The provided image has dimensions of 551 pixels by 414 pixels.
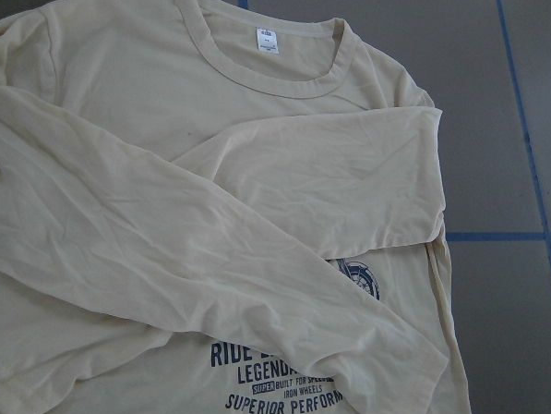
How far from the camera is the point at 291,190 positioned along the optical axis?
38.7cm

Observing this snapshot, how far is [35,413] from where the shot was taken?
263 millimetres

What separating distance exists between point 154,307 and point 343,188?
20.8 cm

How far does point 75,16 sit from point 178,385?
11.65 inches

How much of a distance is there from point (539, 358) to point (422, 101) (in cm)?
31.8

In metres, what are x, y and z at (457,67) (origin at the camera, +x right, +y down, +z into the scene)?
(0.228, -0.174, 0.537)

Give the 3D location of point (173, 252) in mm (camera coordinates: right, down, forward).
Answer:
(-75, 34, 318)

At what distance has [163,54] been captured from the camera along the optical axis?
36.6 centimetres

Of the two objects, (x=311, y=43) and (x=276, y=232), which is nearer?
(x=276, y=232)

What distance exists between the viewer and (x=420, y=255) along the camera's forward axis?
0.438m

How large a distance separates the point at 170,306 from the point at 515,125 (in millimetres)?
501

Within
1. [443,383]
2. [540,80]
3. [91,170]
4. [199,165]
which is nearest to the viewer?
[91,170]

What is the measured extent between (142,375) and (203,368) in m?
0.044

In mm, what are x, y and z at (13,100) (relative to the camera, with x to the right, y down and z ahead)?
(-185, -75, 304)

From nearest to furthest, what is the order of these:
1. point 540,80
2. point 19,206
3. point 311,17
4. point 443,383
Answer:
point 19,206 < point 443,383 < point 311,17 < point 540,80

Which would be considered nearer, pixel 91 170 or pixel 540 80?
pixel 91 170

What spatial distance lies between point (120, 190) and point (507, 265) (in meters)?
0.427

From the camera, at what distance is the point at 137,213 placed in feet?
1.051

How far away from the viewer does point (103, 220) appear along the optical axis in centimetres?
31.2

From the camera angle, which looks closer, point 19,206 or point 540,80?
point 19,206

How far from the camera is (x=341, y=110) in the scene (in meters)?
0.440

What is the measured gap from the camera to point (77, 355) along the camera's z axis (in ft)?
0.928

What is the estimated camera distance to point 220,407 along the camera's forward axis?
320 mm
